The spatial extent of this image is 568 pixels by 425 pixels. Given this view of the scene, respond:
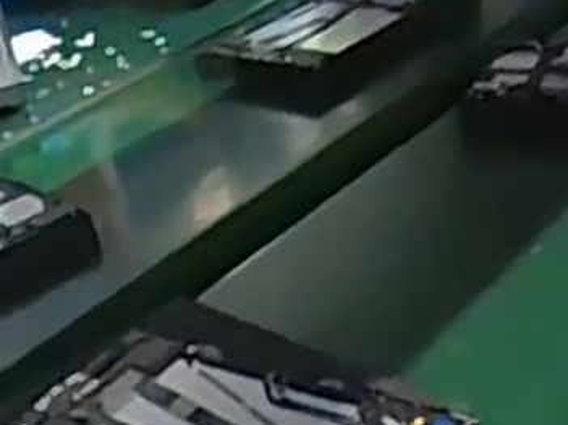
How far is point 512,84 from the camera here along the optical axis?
3.556 feet

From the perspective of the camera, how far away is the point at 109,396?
2.277ft

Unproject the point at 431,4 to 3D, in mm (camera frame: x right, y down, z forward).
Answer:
(215, -304, 1728)

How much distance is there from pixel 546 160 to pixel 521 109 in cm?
6.8

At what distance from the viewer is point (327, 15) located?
1.292 meters

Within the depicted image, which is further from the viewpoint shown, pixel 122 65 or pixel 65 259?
pixel 122 65

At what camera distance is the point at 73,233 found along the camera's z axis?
90.9cm

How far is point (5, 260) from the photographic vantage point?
895 mm

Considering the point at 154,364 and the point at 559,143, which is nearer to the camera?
the point at 154,364

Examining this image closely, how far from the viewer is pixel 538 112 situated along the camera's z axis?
3.410 ft

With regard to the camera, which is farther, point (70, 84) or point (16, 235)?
point (70, 84)

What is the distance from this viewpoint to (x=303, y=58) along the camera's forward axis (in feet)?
3.857

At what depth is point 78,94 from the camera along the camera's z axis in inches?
48.13

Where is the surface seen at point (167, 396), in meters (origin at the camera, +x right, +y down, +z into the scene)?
(-0.067, 0.106, 0.689)

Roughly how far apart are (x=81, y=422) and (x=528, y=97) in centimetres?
55.4

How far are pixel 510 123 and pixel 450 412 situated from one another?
0.476 meters

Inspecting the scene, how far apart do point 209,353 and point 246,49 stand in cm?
55.0

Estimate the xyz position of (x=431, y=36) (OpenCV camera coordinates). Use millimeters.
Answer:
(219, -263, 1765)

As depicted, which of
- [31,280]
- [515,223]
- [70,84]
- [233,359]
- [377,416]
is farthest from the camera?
[70,84]

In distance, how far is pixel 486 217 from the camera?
1.020 metres

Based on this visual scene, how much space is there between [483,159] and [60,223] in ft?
1.263

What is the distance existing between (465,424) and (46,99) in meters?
0.714

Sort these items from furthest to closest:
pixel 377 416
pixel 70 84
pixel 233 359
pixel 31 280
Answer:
1. pixel 70 84
2. pixel 31 280
3. pixel 233 359
4. pixel 377 416
